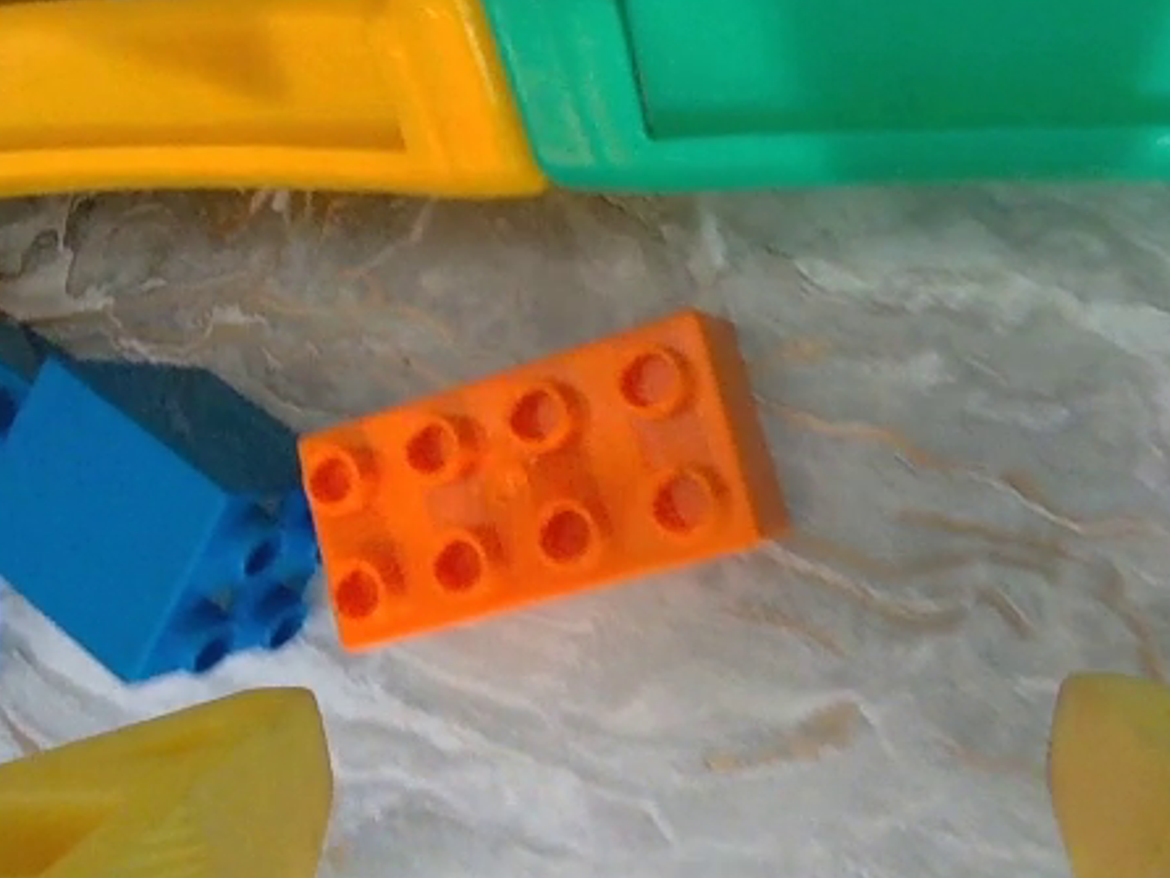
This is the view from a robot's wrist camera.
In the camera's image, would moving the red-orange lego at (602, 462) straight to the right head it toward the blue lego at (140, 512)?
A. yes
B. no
B. no
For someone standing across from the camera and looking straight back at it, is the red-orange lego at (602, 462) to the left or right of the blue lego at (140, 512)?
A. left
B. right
A. left
